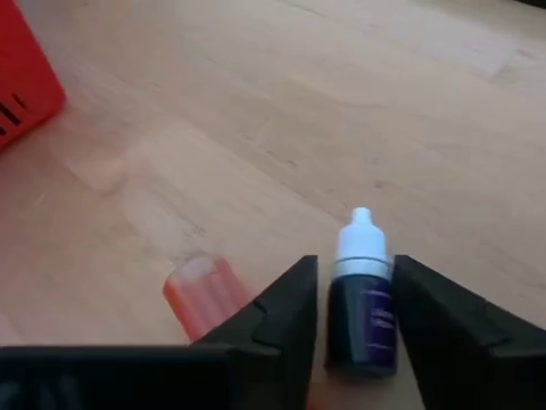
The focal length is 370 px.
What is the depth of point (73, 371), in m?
0.04
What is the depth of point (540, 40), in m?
0.17
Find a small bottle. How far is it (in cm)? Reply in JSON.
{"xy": [360, 319], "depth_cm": 9.6}
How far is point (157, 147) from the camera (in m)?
0.15
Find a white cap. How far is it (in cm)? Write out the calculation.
Position in the image: (363, 260)
Edge pixels: (338, 242), (385, 243)
Apparent size = √((385 - 338)² + (243 - 242)²) = 47 px
Real size ≈ 1.4 cm
Depth = focal length × real size / apparent size = 370 × 1.4 / 47 = 11.0 cm
